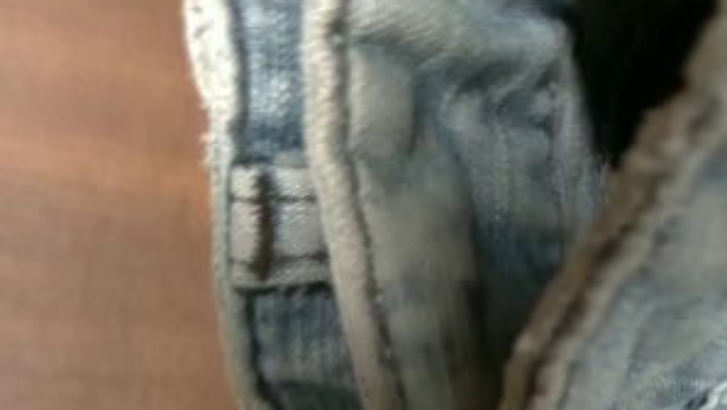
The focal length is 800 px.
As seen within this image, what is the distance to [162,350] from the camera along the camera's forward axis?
0.212 meters

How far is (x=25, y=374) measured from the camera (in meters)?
0.205

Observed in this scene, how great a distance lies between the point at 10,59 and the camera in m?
0.202

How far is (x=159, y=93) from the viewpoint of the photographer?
8.30 inches

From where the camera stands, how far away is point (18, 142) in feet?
0.666

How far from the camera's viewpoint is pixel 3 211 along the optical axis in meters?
0.203

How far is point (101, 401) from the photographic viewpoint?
0.209 meters

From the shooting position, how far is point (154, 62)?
0.210 metres

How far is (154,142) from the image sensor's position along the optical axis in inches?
8.30
